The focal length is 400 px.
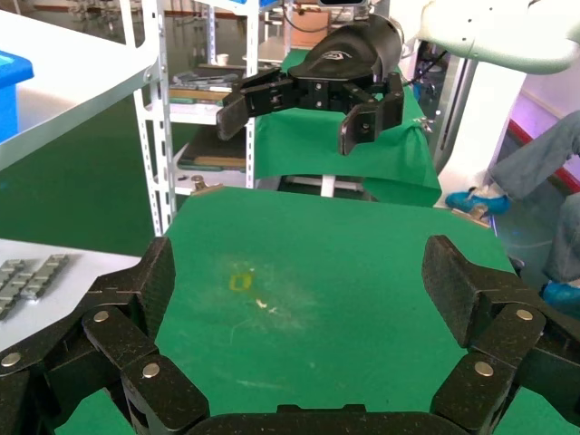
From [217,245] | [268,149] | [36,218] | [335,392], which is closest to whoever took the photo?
[335,392]

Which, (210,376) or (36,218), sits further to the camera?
(36,218)

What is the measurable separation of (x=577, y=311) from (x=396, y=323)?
5.488 ft

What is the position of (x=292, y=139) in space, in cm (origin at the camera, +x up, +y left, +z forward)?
(26.9, -0.6, 136.2)

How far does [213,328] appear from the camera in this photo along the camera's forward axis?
0.51m

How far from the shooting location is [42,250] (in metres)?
0.78

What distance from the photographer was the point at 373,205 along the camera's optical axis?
0.83 meters

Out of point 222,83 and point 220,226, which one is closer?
point 220,226

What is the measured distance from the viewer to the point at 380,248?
69.5 cm

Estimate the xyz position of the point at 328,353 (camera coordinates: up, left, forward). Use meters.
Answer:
(-0.171, -0.047, 0.493)

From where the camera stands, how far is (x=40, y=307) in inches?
25.88

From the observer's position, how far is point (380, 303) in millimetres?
581

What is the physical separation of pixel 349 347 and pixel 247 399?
0.486 ft

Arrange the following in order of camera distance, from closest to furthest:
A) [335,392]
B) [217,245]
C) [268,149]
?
[335,392] → [217,245] → [268,149]

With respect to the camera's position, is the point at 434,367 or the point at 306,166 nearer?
the point at 434,367

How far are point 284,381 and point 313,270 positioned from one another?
0.692 feet

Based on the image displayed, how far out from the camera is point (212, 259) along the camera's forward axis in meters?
0.63

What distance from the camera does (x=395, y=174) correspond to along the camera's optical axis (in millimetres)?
1399

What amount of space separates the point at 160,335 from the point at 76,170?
94.59 inches

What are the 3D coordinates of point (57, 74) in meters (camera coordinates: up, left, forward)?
(0.174, 0.283, 0.465)

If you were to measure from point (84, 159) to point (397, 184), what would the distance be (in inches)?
85.99

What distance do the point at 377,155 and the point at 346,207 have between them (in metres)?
0.63

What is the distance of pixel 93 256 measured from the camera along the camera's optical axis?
0.78 meters
